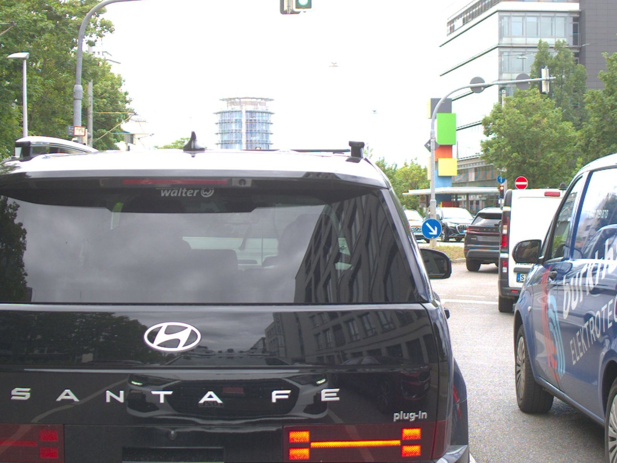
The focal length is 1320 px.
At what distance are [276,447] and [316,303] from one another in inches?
17.1

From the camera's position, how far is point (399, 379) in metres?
3.86

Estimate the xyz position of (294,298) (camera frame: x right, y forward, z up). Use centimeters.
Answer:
(-4, 395, -20)

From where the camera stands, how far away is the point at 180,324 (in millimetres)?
3891

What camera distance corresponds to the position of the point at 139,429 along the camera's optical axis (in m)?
3.83

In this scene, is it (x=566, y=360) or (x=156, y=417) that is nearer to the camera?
(x=156, y=417)

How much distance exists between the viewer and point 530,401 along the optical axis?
32.4 feet

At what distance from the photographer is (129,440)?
12.5ft

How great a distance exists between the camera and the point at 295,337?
12.6 feet

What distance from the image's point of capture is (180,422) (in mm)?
3843

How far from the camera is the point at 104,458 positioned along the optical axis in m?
3.82

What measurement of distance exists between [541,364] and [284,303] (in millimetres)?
5818

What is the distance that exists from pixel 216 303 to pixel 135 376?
1.04 feet

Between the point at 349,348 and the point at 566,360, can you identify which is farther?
the point at 566,360

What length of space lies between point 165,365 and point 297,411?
474 mm

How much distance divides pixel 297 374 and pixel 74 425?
2.16 feet

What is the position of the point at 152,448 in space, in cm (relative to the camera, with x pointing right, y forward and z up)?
(-44, 376, -61)

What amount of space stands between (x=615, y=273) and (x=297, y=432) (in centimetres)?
381

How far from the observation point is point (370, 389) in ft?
12.5

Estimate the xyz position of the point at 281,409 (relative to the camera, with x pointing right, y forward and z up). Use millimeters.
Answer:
(-78, 3835, -511)

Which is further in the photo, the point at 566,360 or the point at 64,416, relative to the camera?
the point at 566,360
